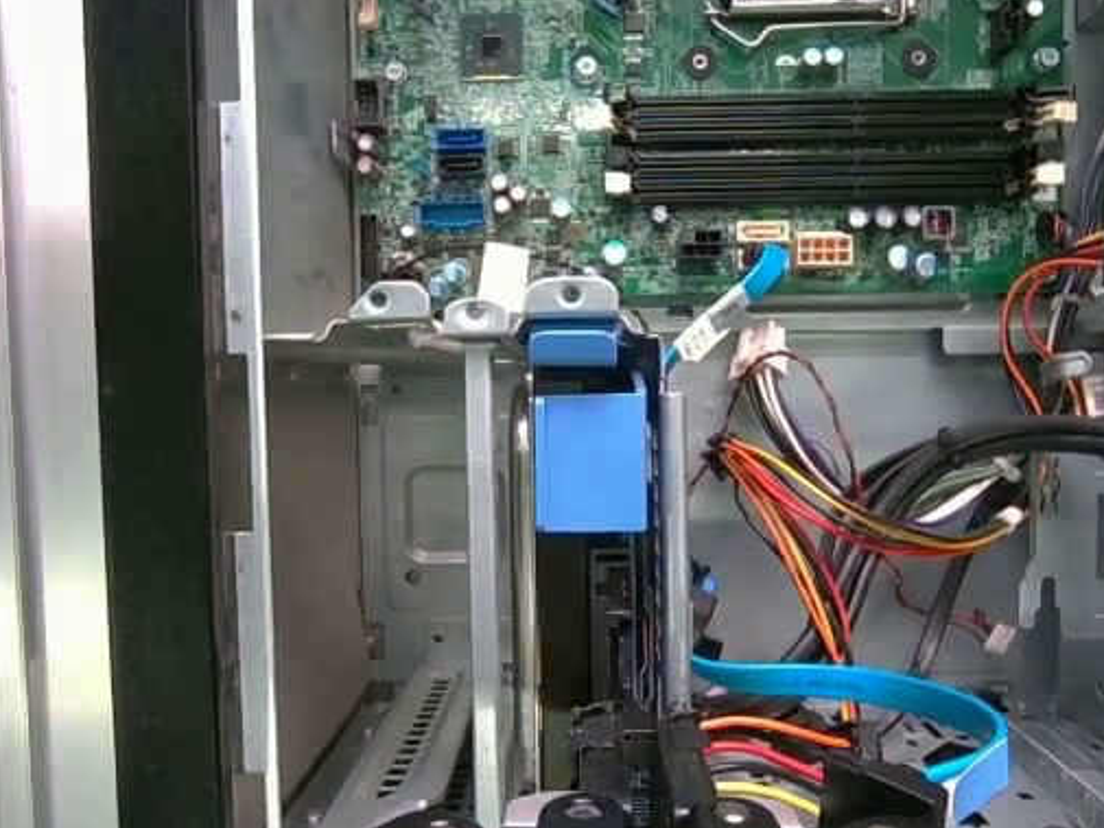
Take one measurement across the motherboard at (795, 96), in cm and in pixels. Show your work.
Physical size ≈ 24.0 cm
Edge pixels: (355, 96), (1061, 96)
Size in pixels = 1061 - 355 = 706 px
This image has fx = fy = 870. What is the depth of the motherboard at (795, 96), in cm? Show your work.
Distance = focal length · physical size / size in pixels = 870 · 24.0 / 706 = 29.6 cm
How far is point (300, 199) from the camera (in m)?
0.255
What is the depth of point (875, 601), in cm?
32.2
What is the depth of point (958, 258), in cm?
30.3
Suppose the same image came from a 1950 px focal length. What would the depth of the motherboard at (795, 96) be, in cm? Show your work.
Distance = focal length · physical size / size in pixels = 1950 · 24.0 / 706 = 66.3 cm
